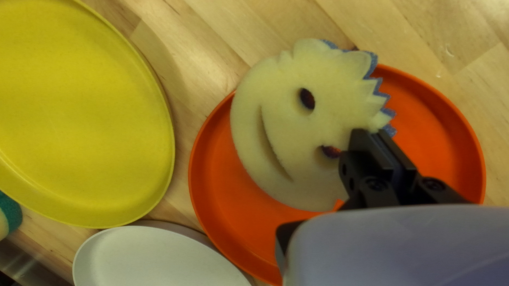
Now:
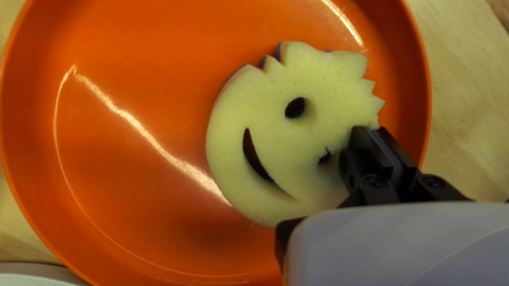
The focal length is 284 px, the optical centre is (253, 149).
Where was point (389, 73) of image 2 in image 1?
[457, 165]
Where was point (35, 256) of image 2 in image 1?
[186, 223]
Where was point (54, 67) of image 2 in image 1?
[221, 127]
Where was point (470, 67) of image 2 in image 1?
out of view
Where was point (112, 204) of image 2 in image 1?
[236, 206]
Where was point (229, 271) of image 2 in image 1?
hidden
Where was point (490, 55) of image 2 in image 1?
out of view
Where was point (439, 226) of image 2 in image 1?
on the gripper
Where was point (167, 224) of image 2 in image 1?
[267, 225]
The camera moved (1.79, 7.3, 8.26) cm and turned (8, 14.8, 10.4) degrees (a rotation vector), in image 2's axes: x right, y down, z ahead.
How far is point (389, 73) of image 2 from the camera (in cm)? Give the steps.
Match in image 1: (457, 165)
Lens distortion: small
Corrected for the turn = (457, 165) rotated by (-8, -14.8, -10.4) degrees = (366, 174)
Parallax in y = 174 - 73 = 101 px
Pixels from centre = 174 - 149 = 25 px
Depth = (focal length * move down - pixels from centre * move ahead) / parallax = (284 * 7.3 - 25 * 8.26) / 101 = (2073.2 - 206.5) / 101 = 1866.7 / 101 = 18.5 cm
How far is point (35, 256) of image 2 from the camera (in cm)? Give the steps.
Match in image 1: (186, 223)
Lens distortion: small
Corrected for the turn = (186, 223) rotated by (-8, -14.8, -10.4) degrees = (117, 297)
Parallax in x = 117 - 35 = 82 px
Pixels from centre = 117 - 253 = -136 px
Depth = (focal length * move right - pixels from centre * move ahead) / parallax = (284 * 1.79 - (-136) * 8.26) / 82 = (508.36 - (-1123.36)) / 82 = 1631.72 / 82 = 19.9 cm
